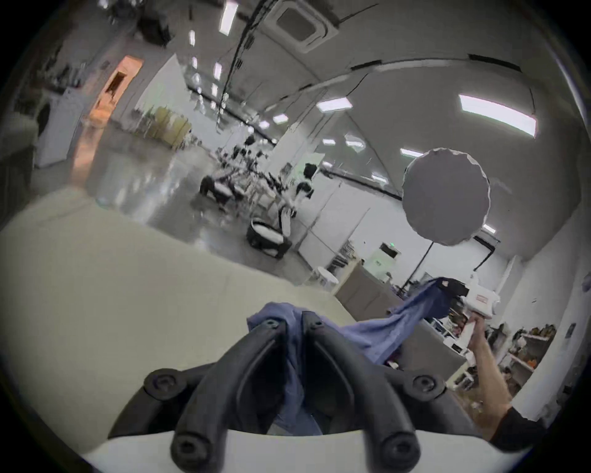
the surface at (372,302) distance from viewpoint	1.15 meters
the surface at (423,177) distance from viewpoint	1.19 meters
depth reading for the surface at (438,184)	1.08 meters
